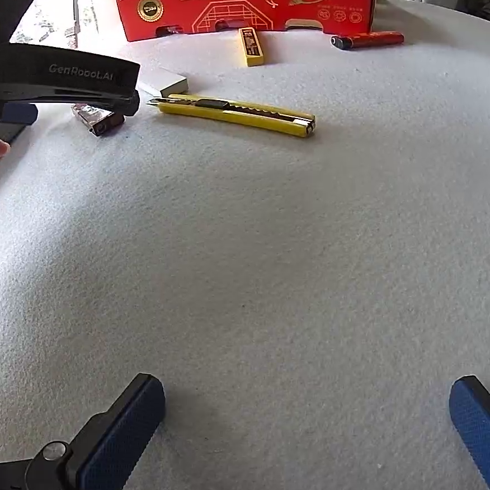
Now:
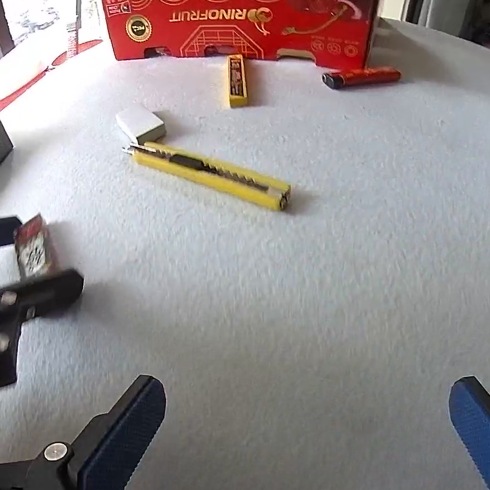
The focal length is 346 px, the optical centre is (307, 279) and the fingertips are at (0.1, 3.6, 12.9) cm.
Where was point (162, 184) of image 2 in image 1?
[188, 125]
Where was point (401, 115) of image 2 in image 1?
[409, 68]
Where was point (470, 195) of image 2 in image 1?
[480, 128]
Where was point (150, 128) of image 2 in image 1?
[173, 83]
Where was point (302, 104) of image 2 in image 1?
[315, 61]
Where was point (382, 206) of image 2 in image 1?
[401, 134]
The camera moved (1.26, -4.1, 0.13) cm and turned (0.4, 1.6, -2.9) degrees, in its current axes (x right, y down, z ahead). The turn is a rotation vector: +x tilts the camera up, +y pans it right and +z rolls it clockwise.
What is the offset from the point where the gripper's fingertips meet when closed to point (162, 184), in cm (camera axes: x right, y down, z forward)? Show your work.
Same point in image 1: (188, 125)
Lens distortion: too large to triangulate
Depth ~ 18.9 cm
Right of the camera ~ -8.7 cm
Down from the camera ~ -5.7 cm
Offset = (right, down, depth) - fingertips = (-8.7, -5.7, 18.9) - (0.1, 3.6, 12.9) = (-8.8, -9.3, 6.0) cm
Between the fingers? no
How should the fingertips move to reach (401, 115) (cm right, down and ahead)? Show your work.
Same point in image 1: (409, 68)
Lens distortion: too large to triangulate
Depth ~ 24.2 cm
Right of the camera ~ 7.4 cm
Down from the camera ~ -12.8 cm
Offset = (right, down, depth) - fingertips = (7.4, -12.8, 24.2) - (0.1, 3.6, 12.9) = (7.3, -16.4, 11.3) cm
Between the fingers? no
